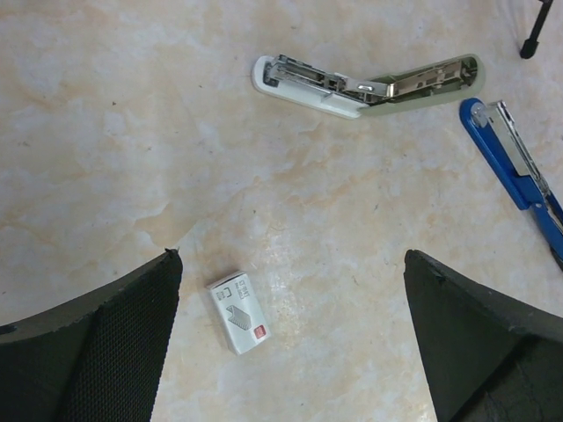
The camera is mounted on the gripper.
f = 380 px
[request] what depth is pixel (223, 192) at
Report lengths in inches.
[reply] 11.7
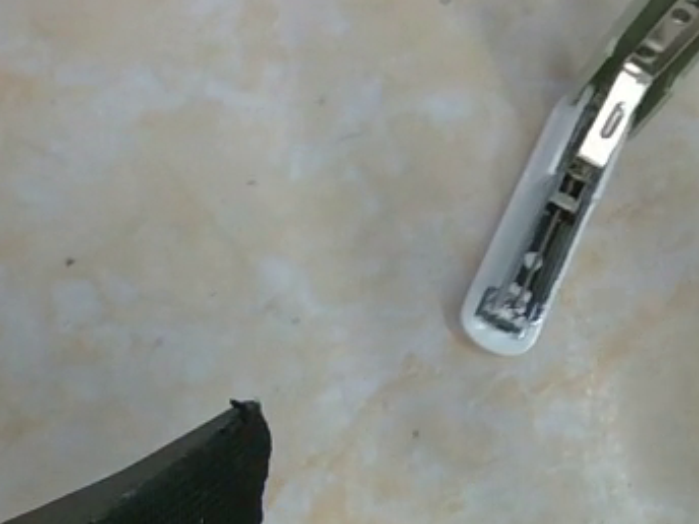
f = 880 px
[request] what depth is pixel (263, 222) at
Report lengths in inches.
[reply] 12.6
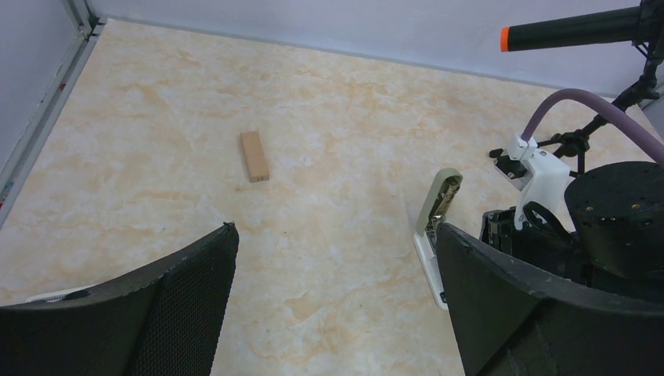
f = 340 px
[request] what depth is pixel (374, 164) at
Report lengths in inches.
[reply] 20.3
